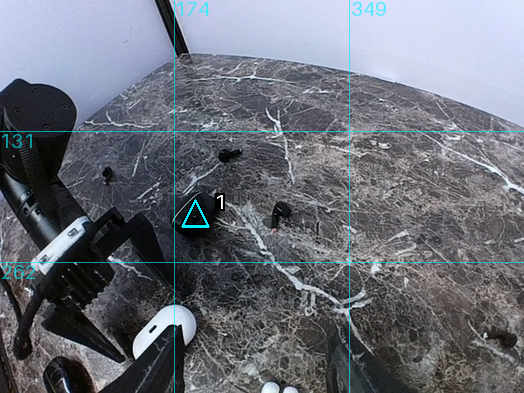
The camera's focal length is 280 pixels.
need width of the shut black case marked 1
Around 5.3 cm across.
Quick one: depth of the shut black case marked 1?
Depth: 28.6 cm.
